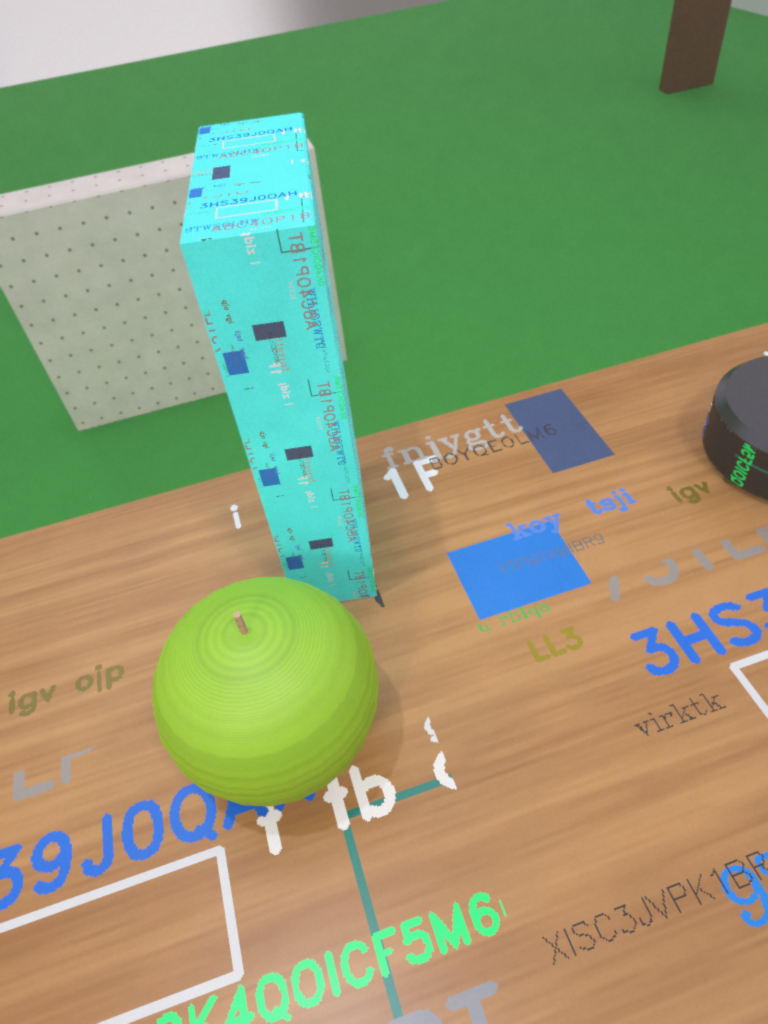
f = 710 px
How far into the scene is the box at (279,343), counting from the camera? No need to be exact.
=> 9 in
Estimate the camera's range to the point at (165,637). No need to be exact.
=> 13 in
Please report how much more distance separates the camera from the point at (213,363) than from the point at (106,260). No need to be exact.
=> 9 in
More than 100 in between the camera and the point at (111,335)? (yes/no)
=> no
